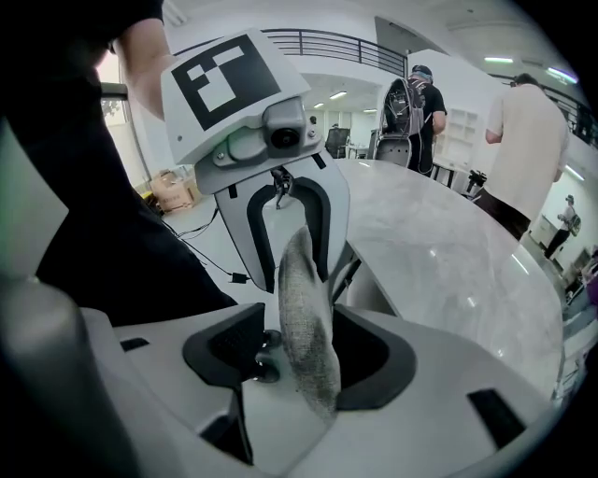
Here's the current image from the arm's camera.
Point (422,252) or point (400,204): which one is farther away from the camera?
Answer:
point (400,204)
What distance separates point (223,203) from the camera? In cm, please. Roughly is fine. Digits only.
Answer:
12
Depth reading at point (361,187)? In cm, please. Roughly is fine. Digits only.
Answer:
42
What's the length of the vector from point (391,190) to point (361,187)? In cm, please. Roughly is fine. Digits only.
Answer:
10
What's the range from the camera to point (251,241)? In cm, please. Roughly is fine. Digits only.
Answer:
12
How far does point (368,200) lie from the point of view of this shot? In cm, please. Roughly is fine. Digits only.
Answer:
35
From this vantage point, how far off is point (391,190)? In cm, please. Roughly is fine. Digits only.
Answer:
40
